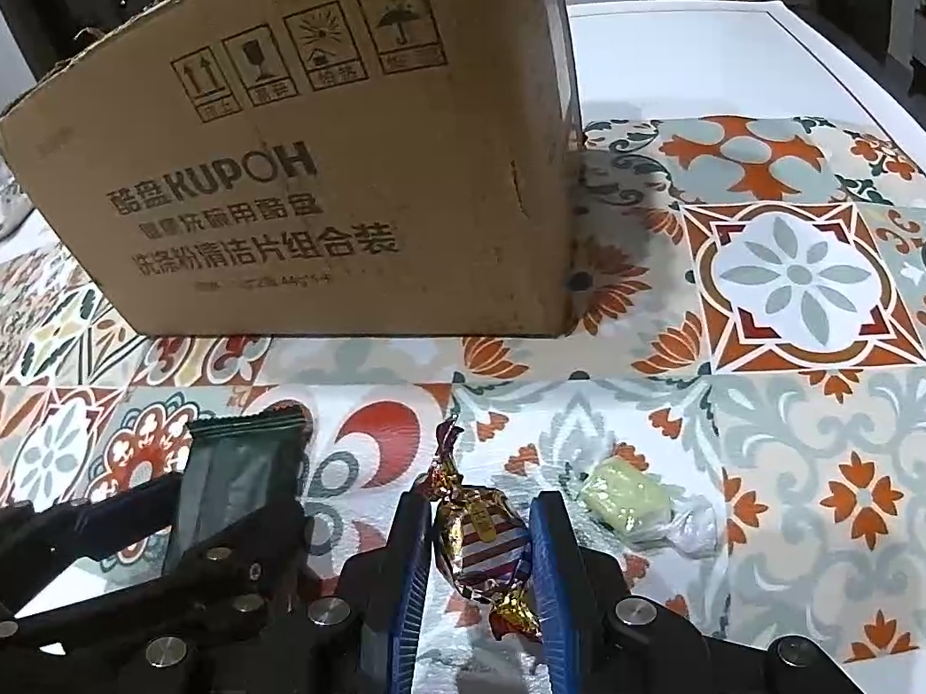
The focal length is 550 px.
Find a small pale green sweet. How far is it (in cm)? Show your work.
Pixel: (626, 501)
Endpoints: (610, 527), (644, 474)
Span in pixels = √((644 - 610)² + (527 - 474)²) = 63 px
True span ≈ 1.8 cm
Depth = focal length × true span / span in pixels = 550 × 1.8 / 63 = 15.7 cm
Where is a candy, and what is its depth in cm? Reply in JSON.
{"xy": [478, 536], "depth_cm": 11.3}
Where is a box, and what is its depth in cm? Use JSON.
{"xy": [336, 136], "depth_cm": 14.0}
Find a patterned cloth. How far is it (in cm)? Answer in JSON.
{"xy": [793, 340], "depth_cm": 17.3}
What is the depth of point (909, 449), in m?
0.135
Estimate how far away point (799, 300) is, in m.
0.183
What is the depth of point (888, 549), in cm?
12.0
